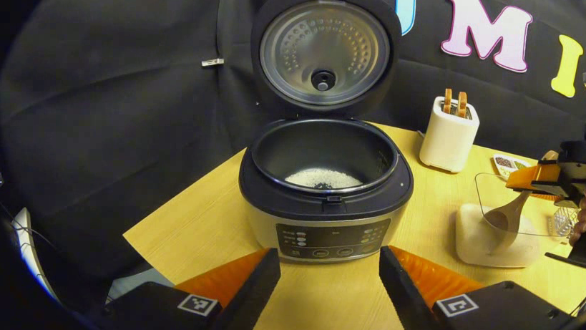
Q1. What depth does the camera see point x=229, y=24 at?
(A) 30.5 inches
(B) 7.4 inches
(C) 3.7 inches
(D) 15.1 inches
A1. (A)

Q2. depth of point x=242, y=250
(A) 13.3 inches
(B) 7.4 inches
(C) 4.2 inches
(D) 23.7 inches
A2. (A)

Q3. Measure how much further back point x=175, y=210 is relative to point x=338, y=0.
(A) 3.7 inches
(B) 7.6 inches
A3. (B)

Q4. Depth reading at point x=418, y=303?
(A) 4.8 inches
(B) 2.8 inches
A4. (B)

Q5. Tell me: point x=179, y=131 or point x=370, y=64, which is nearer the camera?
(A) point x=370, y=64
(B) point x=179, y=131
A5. (A)

